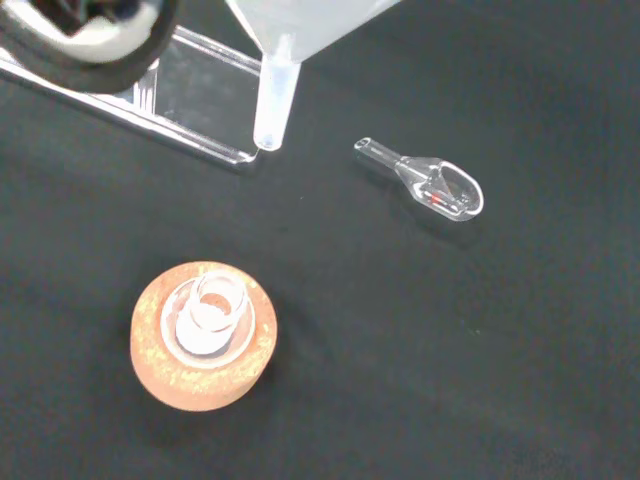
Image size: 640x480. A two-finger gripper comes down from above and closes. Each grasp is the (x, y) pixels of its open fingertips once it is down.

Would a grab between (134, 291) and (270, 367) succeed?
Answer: Yes

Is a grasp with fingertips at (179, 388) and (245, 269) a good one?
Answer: Yes

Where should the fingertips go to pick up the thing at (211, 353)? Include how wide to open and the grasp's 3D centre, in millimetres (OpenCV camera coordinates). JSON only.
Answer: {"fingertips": [[131, 301], [275, 357]], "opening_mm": 83, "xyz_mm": [-64, 48, 333]}

